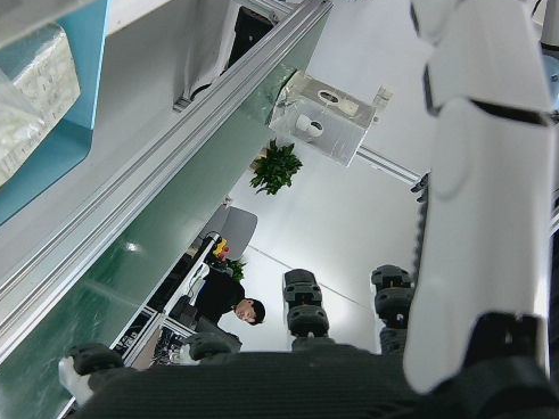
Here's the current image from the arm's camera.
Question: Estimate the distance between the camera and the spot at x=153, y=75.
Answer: 92.1 centimetres

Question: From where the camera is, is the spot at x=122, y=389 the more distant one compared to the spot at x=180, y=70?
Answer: nope

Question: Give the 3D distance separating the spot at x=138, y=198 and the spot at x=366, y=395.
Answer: 43.1 centimetres

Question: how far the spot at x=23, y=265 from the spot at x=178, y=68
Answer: 70.3 centimetres

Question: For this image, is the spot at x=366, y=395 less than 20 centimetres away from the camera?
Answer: yep

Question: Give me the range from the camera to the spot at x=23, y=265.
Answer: 40.7 centimetres

